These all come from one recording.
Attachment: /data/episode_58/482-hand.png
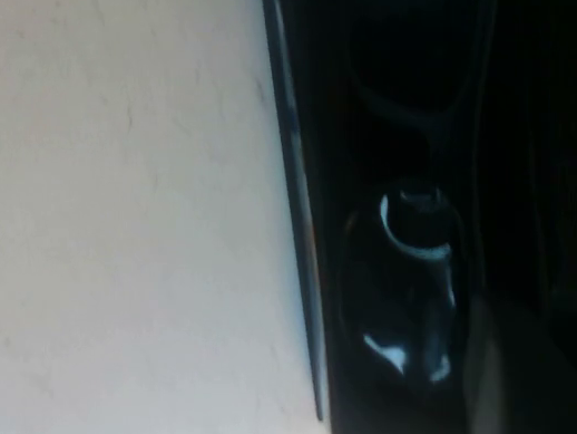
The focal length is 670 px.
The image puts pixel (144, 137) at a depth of 20.4 cm.
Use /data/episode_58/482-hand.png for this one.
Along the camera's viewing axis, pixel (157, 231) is 21.0 cm out.
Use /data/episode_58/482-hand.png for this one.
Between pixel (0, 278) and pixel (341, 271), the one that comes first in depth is pixel (341, 271).
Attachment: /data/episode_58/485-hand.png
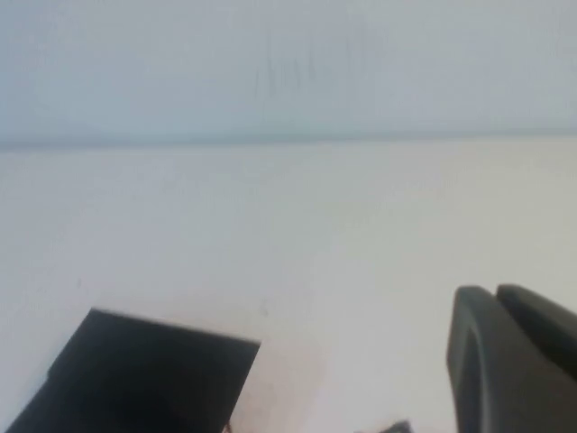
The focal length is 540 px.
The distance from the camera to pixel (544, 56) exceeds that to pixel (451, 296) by 15.0 cm.
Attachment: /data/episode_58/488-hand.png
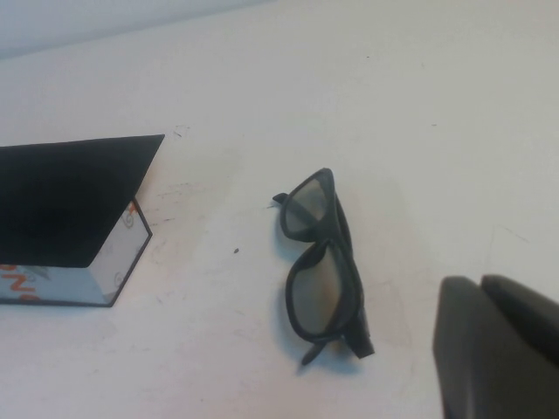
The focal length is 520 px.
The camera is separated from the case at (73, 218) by 32.9 cm.
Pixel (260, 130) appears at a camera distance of 45.4 cm.
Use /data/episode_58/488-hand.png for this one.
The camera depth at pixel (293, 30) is 61.6 cm.
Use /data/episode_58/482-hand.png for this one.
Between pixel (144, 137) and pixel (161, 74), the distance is 2.0 cm.
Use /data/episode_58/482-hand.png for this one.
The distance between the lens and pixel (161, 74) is 20.1 cm.
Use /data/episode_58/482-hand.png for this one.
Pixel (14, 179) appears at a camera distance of 20.4 cm.
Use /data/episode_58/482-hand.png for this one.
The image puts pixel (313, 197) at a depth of 18.2 cm.
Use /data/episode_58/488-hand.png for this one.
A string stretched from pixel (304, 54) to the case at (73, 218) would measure 32.7 cm.
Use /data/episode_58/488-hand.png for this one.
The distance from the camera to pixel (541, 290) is 27.4 cm.
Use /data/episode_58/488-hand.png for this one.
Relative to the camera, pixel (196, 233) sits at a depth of 36.3 cm.
